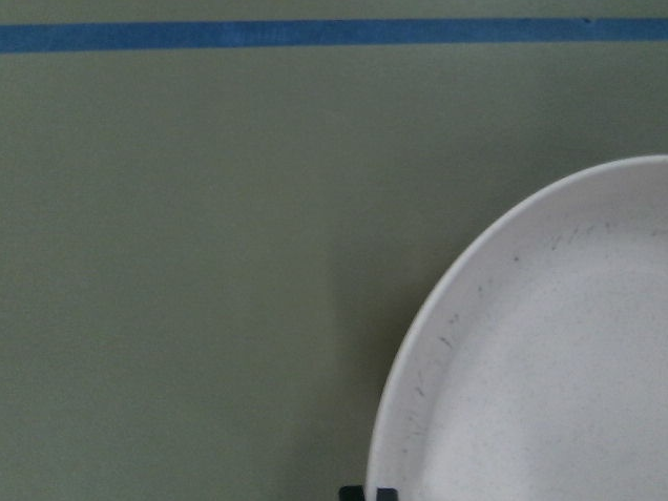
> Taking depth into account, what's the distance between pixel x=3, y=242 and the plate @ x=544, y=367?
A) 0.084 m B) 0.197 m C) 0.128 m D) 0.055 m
B)
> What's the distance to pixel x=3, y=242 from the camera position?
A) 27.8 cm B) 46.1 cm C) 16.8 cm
C)
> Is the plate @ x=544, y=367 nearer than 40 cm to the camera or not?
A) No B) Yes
B)
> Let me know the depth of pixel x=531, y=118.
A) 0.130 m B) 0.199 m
B)
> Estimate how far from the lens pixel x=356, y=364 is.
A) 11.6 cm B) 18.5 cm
B)
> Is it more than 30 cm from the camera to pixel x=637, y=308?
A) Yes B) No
B)
